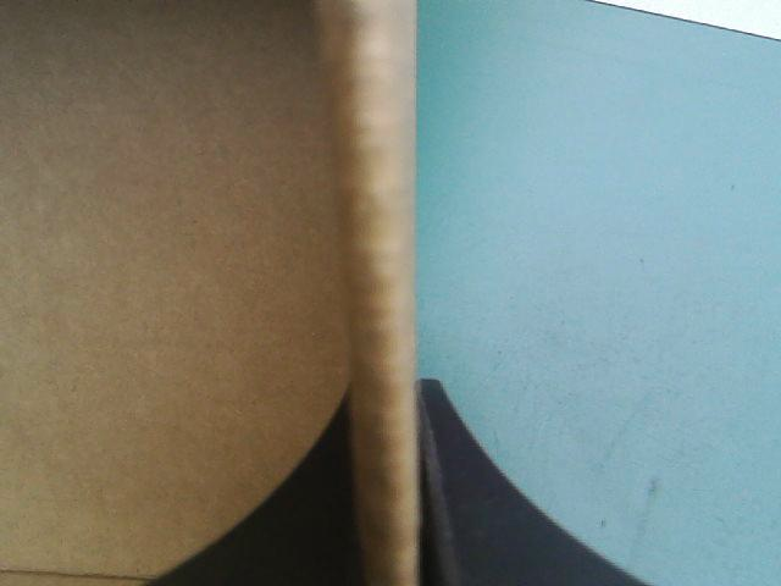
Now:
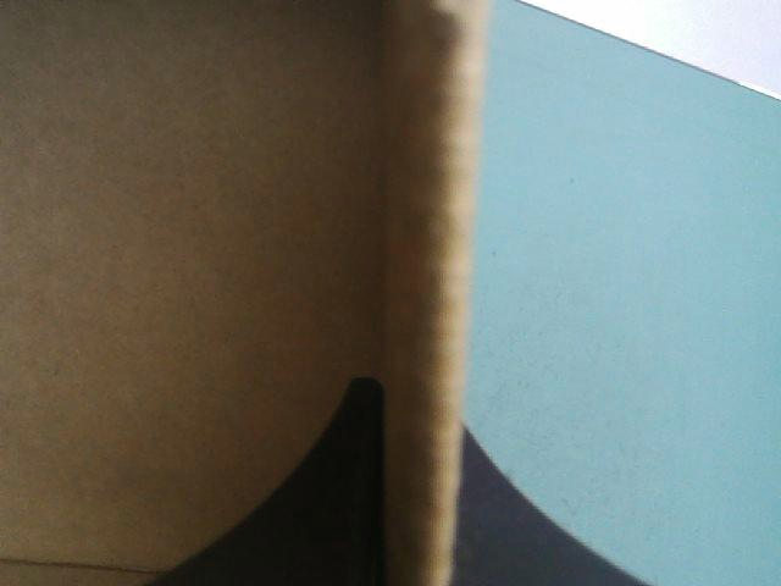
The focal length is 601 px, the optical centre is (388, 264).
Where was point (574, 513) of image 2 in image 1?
[725, 531]
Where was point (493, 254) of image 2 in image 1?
[637, 260]
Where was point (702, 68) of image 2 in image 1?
out of view
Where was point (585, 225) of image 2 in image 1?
[746, 230]
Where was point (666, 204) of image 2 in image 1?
out of view
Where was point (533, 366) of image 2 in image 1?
[681, 374]
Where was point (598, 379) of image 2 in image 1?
[760, 392]
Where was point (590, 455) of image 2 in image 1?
[746, 473]
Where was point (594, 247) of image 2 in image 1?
[758, 253]
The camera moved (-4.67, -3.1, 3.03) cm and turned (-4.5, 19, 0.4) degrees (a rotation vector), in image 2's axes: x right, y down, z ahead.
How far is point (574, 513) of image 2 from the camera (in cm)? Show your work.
Same point in image 1: (725, 531)
Lens distortion: small
Corrected for the turn = (725, 531) rotated by (4.5, -19, -0.4) degrees = (493, 449)
Shift in x = 493 - 574 = -81 px
Pixels from centre = 493 - 388 = 105 px
Depth = (focal length · move right - pixels from centre · move ahead) / shift = (601 · (-4.67) - 105 · 3.03) / (-81) = (-2806.67 - 318.15) / (-81) = -3124.82 / (-81) = 38.6 cm
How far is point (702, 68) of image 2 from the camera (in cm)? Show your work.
Same point in image 1: out of view, so can't triangulate
Estimated depth ≈ 50.6 cm
